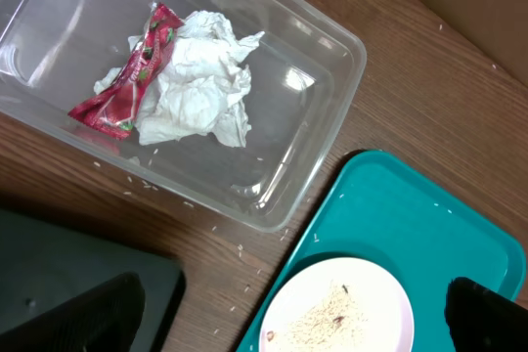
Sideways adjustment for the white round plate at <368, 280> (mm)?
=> 86 mm to the right.
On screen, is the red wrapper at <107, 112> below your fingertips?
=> No.
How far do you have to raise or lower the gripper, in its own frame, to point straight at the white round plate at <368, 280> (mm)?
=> 207 mm down.
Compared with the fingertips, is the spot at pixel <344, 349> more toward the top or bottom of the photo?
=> Bottom.
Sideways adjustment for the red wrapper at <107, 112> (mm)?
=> 175 mm to the left.
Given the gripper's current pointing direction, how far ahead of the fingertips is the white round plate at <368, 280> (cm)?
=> About 21.7 cm.
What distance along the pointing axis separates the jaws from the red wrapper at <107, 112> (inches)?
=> About 8.6 in.
